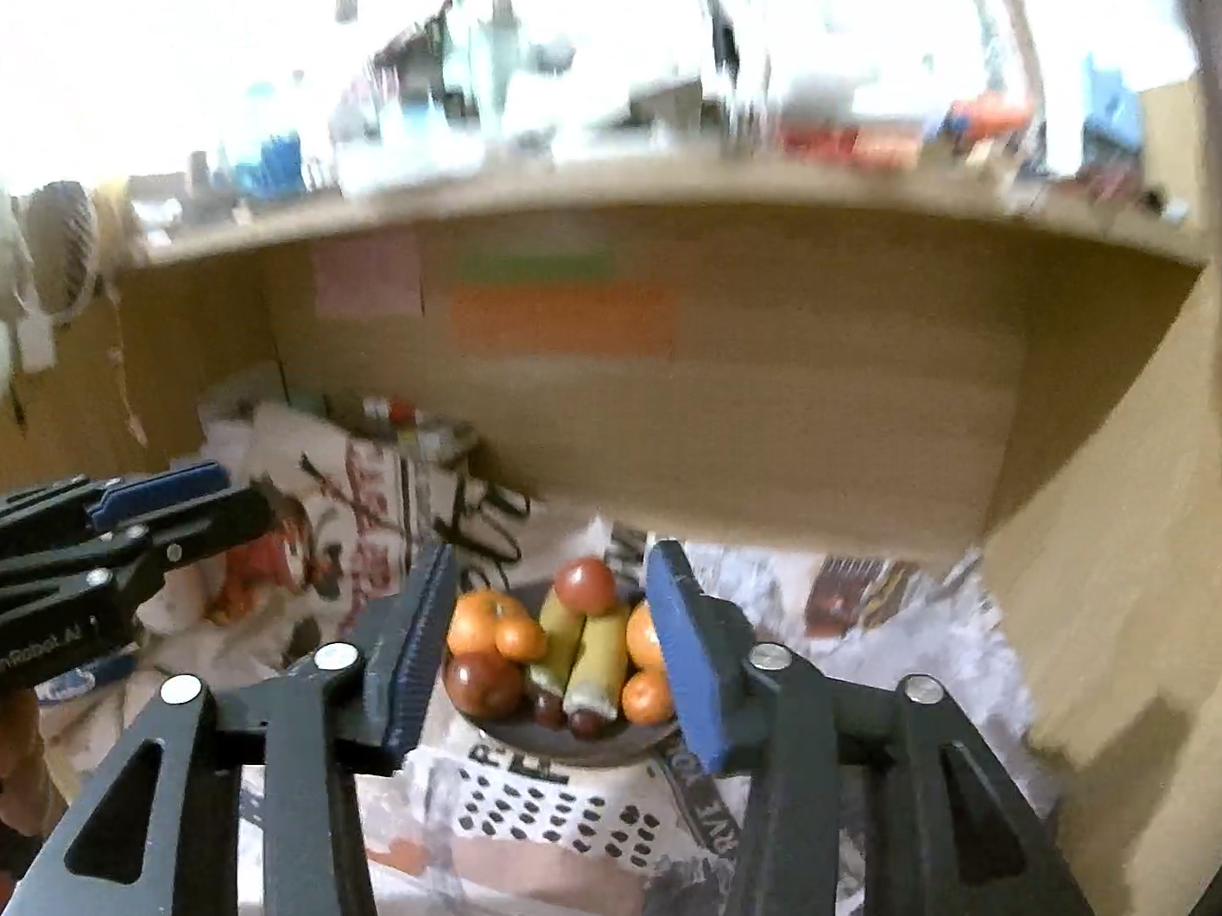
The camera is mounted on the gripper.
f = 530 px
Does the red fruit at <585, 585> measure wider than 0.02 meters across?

Yep.

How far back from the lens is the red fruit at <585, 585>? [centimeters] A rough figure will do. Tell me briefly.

The distance between the lens and the red fruit at <585, 585> is 37 centimeters.

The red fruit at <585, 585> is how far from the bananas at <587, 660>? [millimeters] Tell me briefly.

Between the bananas at <587, 660> and the red fruit at <585, 585>, the distance is 55 millimeters.

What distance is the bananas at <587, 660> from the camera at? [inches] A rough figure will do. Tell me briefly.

The bananas at <587, 660> has a depth from the camera of 13 inches.

